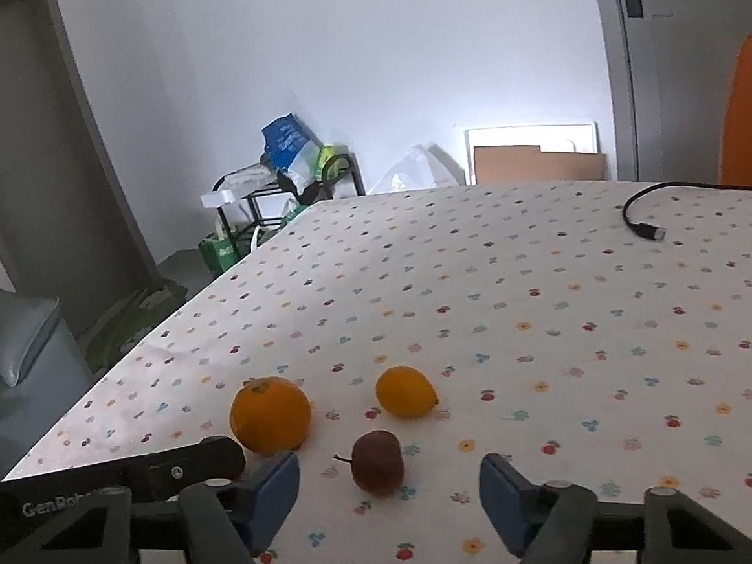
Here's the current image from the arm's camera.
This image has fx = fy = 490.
Q: Which way along the image's horizontal axis does the large orange at (271, 413) need to go to meet the small orange at (404, 392)? Reply with left or right.
A: right
Q: Is the dark brown fruit at (375, 454) narrow enough to fit between fingers that open to 0.4 inches? Yes or no?
A: no
Q: Is a finger opening of 2 inches wide enough for the small orange at (404, 392)? Yes or no?
A: yes
